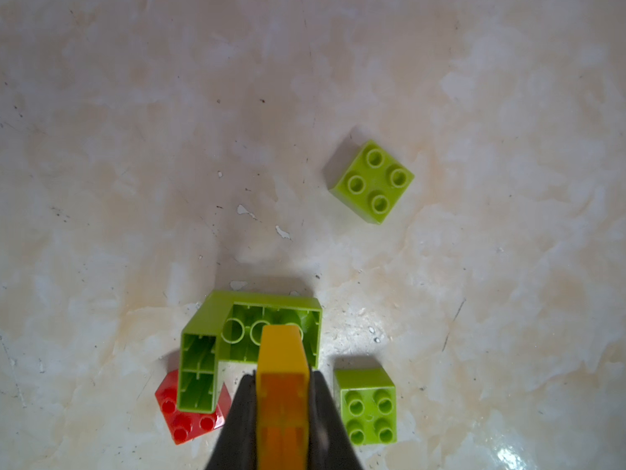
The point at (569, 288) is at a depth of 19.9 cm.
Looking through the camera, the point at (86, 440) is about 16.5 cm away.
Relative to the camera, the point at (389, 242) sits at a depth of 18.2 cm.
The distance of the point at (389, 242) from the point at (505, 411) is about 12.9 cm.
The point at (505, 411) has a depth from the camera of 20.0 cm.
